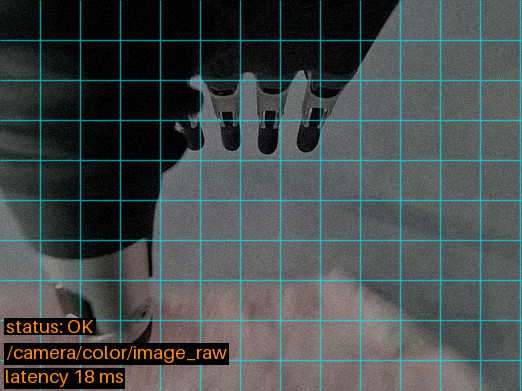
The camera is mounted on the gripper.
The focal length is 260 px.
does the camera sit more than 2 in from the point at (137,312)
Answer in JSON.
{"value": true}

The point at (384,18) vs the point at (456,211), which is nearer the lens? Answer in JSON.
{"value": "point at (384,18)"}

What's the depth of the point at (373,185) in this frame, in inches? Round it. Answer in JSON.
{"value_in": 12}

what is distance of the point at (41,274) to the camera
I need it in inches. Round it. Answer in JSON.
{"value_in": 9}

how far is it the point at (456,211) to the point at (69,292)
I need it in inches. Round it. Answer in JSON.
{"value_in": 17}

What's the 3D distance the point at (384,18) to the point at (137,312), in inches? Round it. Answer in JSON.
{"value_in": 4}

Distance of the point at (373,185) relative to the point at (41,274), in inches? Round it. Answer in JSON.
{"value_in": 14}

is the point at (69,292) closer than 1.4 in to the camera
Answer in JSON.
{"value": false}

